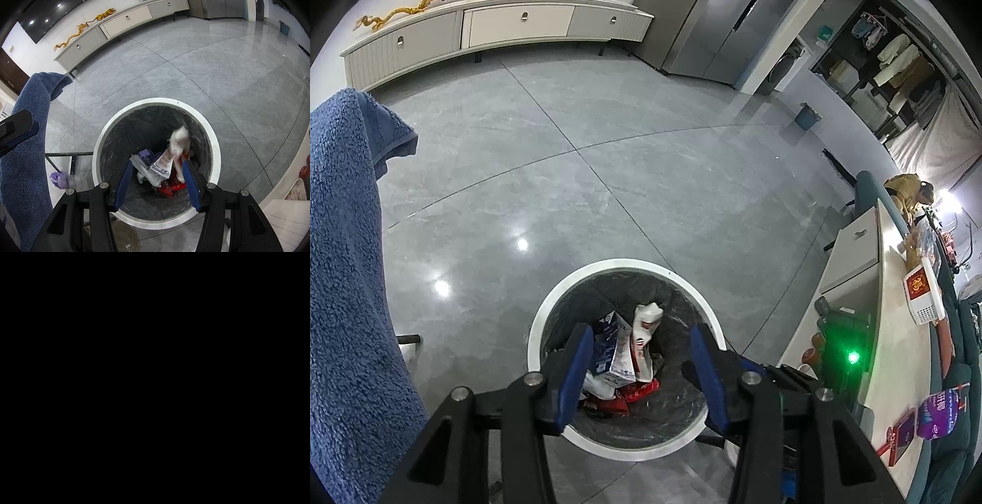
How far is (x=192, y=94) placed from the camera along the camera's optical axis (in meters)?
0.505

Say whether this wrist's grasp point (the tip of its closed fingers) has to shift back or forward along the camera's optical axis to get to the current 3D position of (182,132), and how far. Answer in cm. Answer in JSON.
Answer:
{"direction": "forward", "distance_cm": 12.2}

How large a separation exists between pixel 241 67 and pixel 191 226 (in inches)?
31.90

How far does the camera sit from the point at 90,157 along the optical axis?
54.2 cm

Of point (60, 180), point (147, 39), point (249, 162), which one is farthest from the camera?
point (147, 39)

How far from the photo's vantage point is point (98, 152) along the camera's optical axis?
21.8 cm

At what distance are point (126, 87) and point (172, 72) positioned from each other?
27.6 centimetres

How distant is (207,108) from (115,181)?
0.471 m

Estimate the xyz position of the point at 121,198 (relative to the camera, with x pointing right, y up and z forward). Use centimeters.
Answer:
(-2.3, -4.3, 6.6)

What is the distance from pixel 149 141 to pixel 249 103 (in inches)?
18.40

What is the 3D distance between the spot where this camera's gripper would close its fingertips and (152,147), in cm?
21.2

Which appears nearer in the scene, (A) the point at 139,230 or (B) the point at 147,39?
(A) the point at 139,230

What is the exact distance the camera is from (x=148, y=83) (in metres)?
0.618

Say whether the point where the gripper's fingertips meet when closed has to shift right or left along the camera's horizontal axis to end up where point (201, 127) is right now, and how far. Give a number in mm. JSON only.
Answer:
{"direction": "right", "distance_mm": 72}

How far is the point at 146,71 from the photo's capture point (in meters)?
0.672

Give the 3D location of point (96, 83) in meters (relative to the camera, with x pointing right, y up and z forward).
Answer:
(-0.489, 0.393, 0.820)

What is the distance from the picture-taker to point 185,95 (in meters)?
0.513

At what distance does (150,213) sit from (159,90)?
1.716ft

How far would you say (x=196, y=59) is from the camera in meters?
0.601

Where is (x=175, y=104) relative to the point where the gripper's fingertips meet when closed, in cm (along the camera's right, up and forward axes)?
(3.2, 8.7, 8.4)

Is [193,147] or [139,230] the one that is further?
[139,230]

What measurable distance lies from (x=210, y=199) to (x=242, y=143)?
41.4cm

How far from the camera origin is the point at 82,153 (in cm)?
49.5

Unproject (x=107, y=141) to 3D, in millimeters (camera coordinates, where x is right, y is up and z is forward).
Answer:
(-103, -18, 236)

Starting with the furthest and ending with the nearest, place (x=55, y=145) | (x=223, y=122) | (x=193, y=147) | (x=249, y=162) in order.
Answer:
(x=55, y=145) > (x=223, y=122) > (x=249, y=162) > (x=193, y=147)

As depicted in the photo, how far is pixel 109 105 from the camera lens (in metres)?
0.644

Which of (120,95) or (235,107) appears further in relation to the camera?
(120,95)
